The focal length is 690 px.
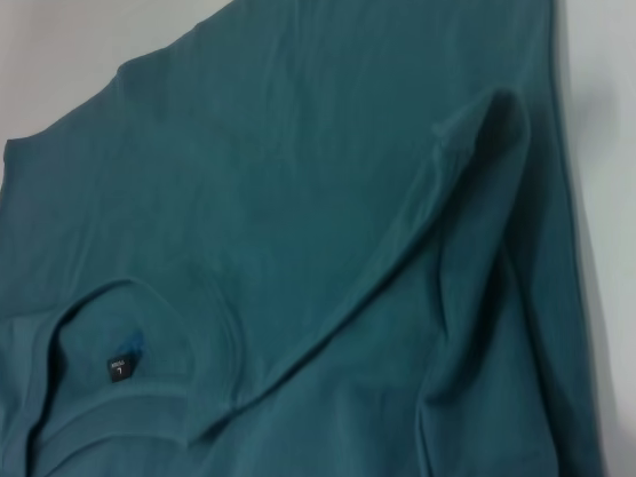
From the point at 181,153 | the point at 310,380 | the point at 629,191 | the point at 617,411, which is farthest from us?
the point at 181,153

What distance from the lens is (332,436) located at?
0.271 m

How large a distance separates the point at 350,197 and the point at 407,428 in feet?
0.395

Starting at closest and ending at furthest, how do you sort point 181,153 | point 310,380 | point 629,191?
1. point 629,191
2. point 310,380
3. point 181,153

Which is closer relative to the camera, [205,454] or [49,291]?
[205,454]

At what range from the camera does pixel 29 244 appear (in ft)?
1.859

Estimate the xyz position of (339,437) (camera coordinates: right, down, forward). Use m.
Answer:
(0.008, 0.077, 0.268)

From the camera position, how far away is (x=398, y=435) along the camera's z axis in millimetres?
248

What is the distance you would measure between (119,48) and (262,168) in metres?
0.300

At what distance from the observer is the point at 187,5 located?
1.842 feet

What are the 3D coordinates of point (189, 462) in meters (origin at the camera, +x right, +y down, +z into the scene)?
(-0.059, 0.104, 0.326)

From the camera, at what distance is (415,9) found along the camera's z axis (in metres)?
0.359

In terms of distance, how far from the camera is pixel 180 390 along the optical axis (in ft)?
1.153

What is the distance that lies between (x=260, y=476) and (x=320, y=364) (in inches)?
2.05

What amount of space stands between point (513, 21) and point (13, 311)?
41.5cm

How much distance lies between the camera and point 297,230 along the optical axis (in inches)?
13.50

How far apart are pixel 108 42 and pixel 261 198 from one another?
35.0 cm

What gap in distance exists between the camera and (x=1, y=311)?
547mm

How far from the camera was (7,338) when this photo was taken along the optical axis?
1.673 feet

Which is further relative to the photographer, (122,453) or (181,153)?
(181,153)

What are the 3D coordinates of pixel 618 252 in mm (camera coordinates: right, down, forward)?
(101, 5, 231)

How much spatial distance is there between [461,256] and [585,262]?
0.042m

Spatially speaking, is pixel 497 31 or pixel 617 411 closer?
pixel 617 411
